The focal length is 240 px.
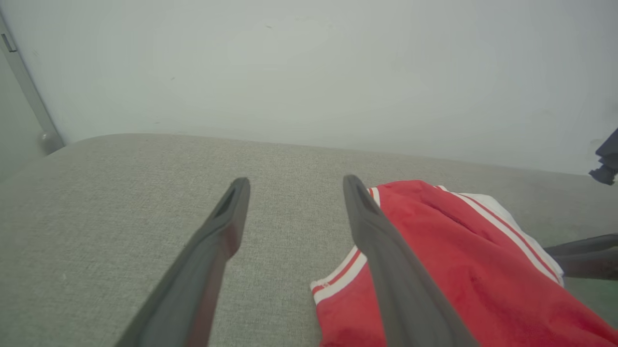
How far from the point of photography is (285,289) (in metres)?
0.181

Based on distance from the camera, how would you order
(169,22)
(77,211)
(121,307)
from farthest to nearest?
(169,22), (77,211), (121,307)

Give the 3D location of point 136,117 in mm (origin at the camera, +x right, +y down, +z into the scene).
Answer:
(-409, -115, 554)

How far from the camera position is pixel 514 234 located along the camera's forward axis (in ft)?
0.667

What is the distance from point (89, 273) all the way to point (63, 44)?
0.567m

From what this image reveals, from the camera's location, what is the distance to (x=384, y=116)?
1.759ft

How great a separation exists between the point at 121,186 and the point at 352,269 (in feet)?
0.871

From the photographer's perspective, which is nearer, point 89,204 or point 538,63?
point 89,204

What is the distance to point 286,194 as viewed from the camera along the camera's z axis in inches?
10.75

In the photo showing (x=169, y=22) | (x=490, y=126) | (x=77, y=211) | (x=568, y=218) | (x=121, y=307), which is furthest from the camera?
(x=490, y=126)

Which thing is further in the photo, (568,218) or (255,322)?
(568,218)

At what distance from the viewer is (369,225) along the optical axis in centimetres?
7.7

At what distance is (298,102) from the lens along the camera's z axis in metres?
0.523

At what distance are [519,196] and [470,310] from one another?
23.5cm

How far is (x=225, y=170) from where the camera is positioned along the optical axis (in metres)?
0.305

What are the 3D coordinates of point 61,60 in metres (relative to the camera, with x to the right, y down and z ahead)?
(-0.542, -0.232, 0.486)

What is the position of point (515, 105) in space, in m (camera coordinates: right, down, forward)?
(0.476, -0.139, 0.520)

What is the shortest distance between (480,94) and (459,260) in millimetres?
465

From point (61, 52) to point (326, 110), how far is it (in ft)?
1.933

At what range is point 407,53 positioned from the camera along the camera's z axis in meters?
0.466

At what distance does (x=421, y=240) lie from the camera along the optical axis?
22.3cm

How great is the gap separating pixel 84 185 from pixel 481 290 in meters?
0.409

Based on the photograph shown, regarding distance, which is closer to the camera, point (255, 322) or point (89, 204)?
point (255, 322)
